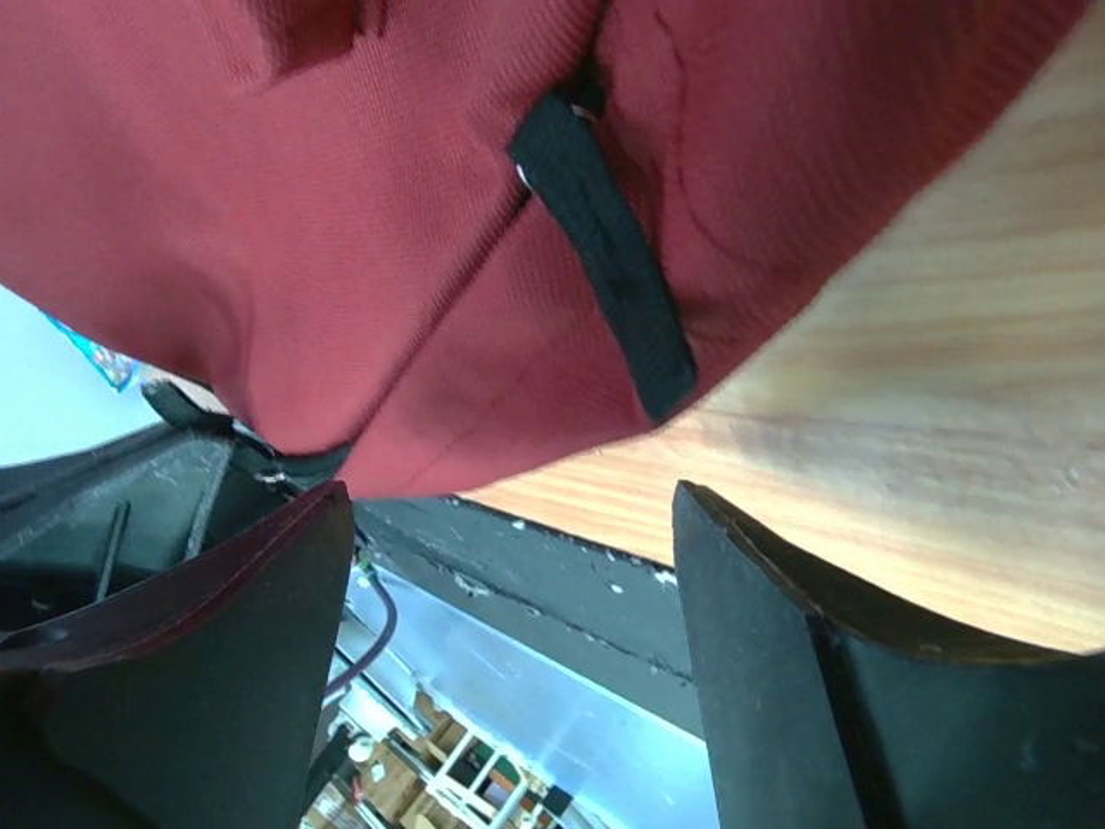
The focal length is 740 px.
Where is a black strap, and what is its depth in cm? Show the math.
Position in the image: (558, 156)
Edge pixels: (533, 110), (683, 400)
Size in the image = sqrt((683 - 533)**2 + (400 - 110)**2) = 326 px
Physical size ~ 4.5 cm
Distance from the camera = focal length * physical size / size in the image = 740 * 4.5 / 326 = 10.2 cm
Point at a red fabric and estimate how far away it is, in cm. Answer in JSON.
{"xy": [114, 180], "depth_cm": 19.6}
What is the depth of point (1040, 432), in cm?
10.3
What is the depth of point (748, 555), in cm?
10.0
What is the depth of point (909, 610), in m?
0.08
